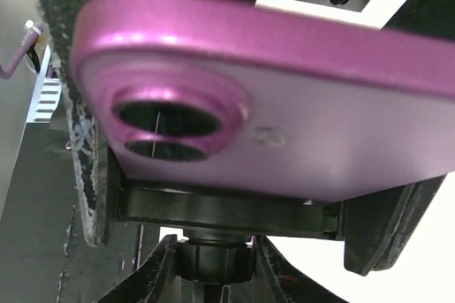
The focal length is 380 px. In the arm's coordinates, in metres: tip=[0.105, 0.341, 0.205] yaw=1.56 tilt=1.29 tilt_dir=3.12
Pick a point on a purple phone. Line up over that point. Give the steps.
Purple phone: pixel (251, 99)
Spot straight below the gripper: (216, 241)
Gap right in the image ≈ 0.005 m
Gap up in the image ≈ -0.004 m
Image right, in the arm's axes = (cos(yaw), sin(yaw)) = (cos(1.56), sin(1.56)) = (0.011, 1.000)
Image up, in the arm's axes = (-sin(yaw), cos(yaw)) = (-1.000, 0.011)
Move = gap right × image right + gap up × image up = 0.005 × (0.011, 1.000) + (-0.004) × (-1.000, 0.011) = (0.004, 0.005) m
New position = tip + move = (0.105, 0.341) + (0.004, 0.005) = (0.109, 0.346) m
Length of the move = √(0.004² + 0.005²) = 0.006 m
Lined up before moving (within 0.02 m)? 0.006 < 0.02, so yes
